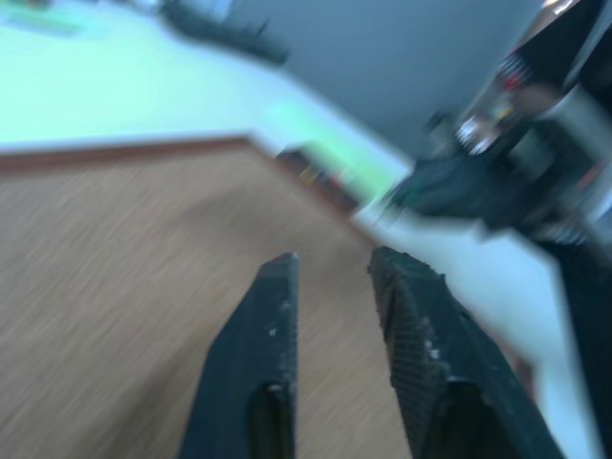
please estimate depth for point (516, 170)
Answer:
20.5 cm
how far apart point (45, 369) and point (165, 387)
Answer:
3.9 cm
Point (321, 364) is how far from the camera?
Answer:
17.7 cm
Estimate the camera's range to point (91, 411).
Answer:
11.7 cm
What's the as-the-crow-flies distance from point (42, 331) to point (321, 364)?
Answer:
11.4 cm
